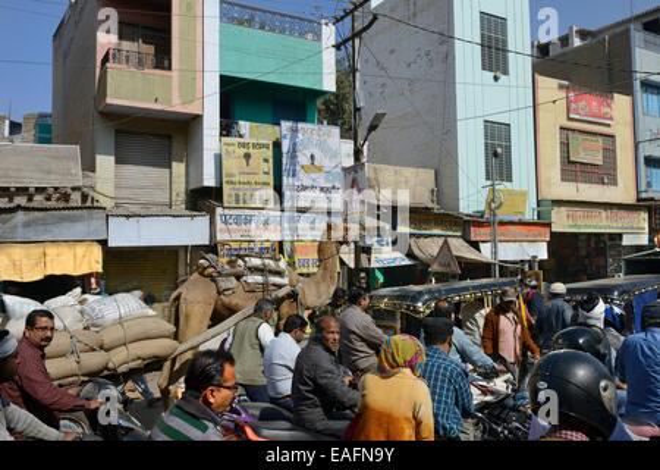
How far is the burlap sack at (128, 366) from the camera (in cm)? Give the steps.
Edges: (114, 371), (145, 362)
Real size: about 38.2 cm
Size in the image = sqrt((145 - 114)^2 + (371 - 362)^2) = 32 px
Focal length: about 570 px
Distance from the camera = focal length * real size / size in the image = 570 * 38.2 / 32 = 680.4 cm
